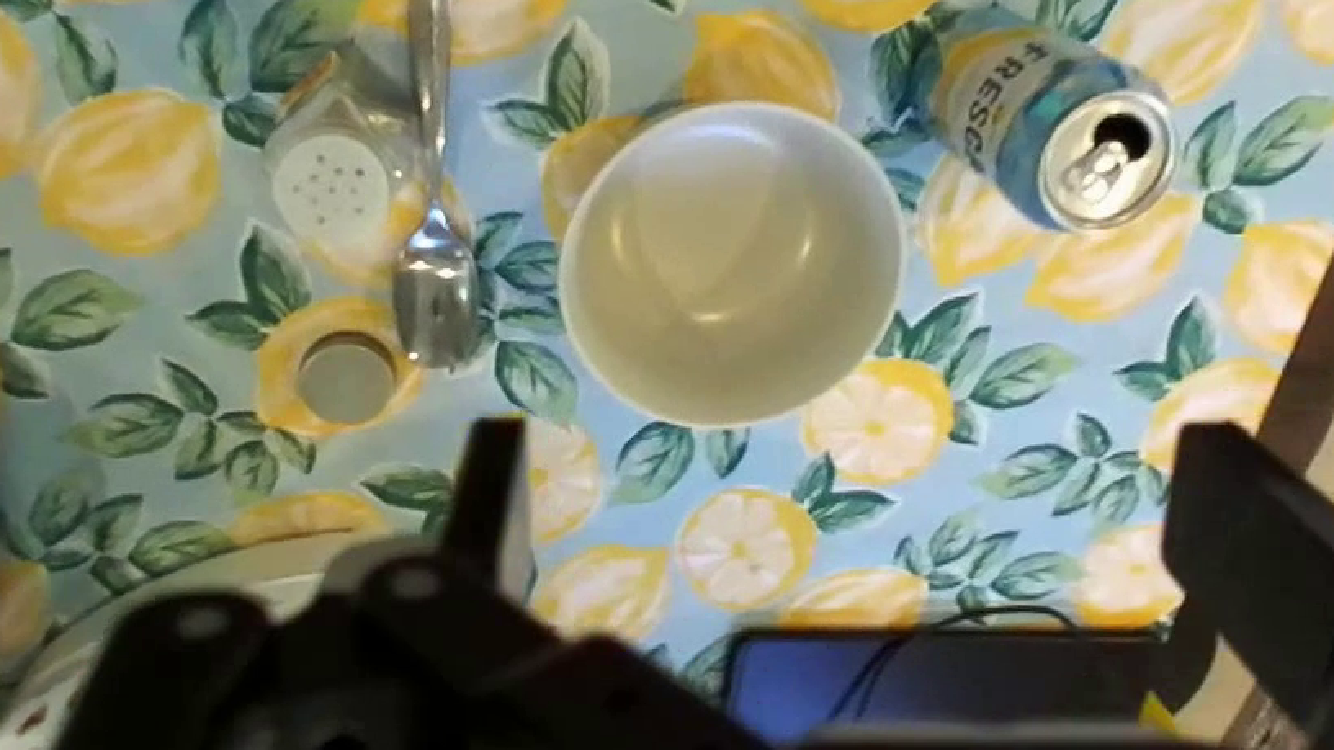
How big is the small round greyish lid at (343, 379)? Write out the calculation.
Real size ≈ 4.6 cm
Opposite edges: (312, 411), (382, 342)
Size in pixels = √((382 - 312)² + (411 - 342)²) = 98 px
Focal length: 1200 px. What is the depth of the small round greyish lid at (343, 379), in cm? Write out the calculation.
Distance from the camera = focal length · real size / size in pixels = 1200 · 4.6 / 98 = 56.3 cm
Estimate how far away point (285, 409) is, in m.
0.557
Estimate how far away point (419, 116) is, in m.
0.501
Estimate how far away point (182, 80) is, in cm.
48.7
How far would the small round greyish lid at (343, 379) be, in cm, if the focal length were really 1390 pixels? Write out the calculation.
Distance from the camera = focal length · real size / size in pixels = 1390 · 4.6 / 98 = 65.2 cm
